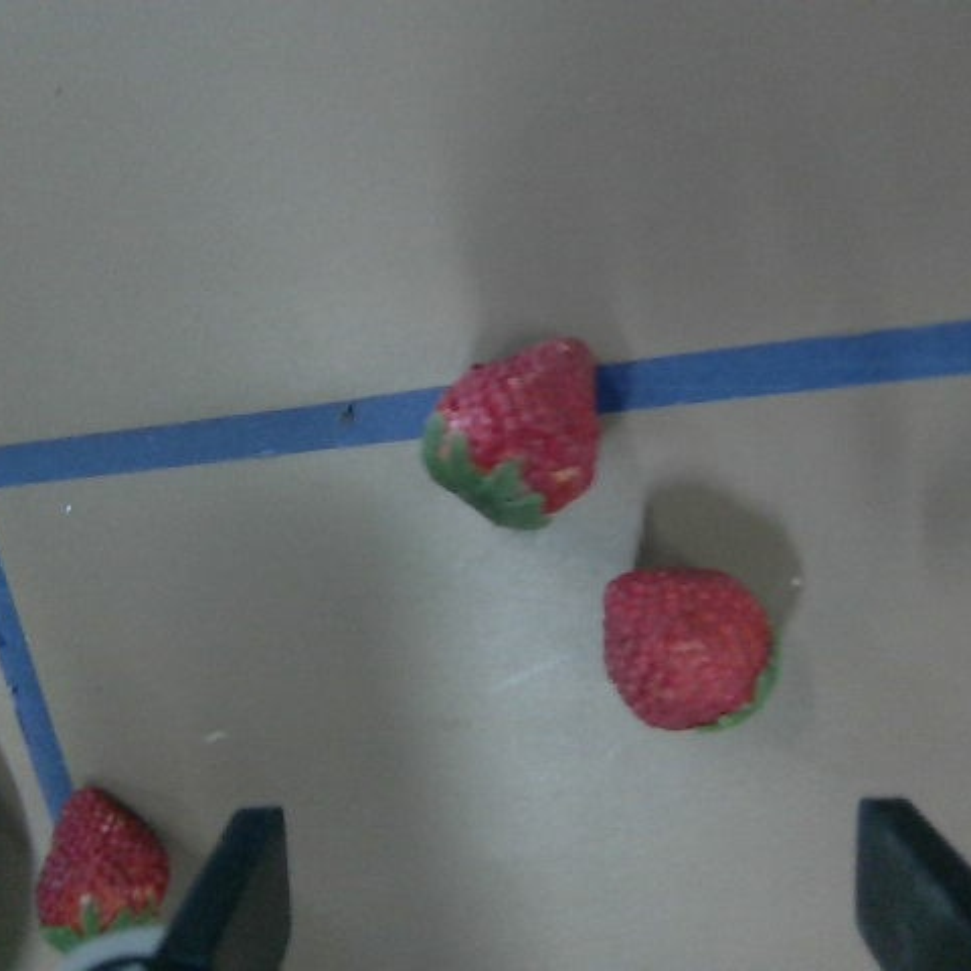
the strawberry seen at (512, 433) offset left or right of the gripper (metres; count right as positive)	-0.01
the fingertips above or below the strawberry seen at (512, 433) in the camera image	below
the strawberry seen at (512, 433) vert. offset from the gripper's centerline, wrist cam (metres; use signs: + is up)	0.07
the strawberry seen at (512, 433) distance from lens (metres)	0.16
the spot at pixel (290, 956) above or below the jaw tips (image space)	below
